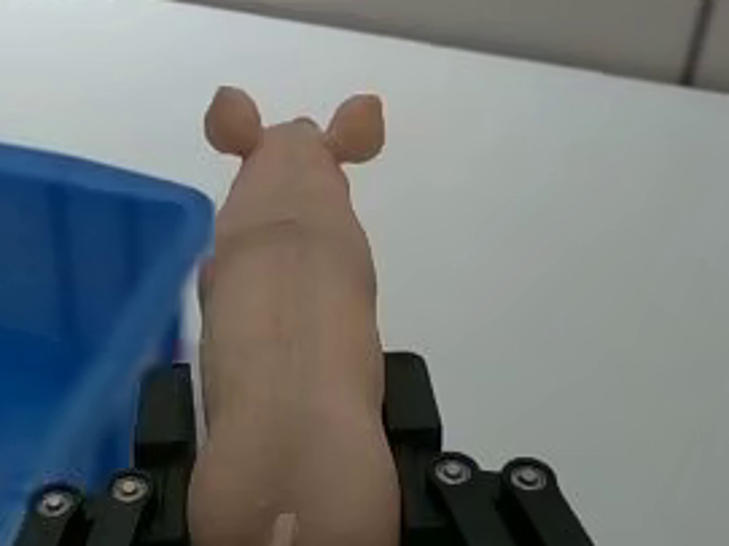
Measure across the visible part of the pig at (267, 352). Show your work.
True size ≈ 2.6 cm
Edge pixels: (197, 352), (380, 352)
Size in pixels = 380 − 197 = 183 px
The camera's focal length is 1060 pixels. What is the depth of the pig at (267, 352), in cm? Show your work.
Distance from the camera = focal length × true size / size in pixels = 1060 × 2.6 / 183 = 15.1 cm
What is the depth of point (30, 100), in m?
0.498
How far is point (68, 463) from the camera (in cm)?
24.0
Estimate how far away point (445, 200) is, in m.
0.442
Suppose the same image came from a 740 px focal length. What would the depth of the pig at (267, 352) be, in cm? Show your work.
Distance from the camera = focal length × true size / size in pixels = 740 × 2.6 / 183 = 10.5 cm
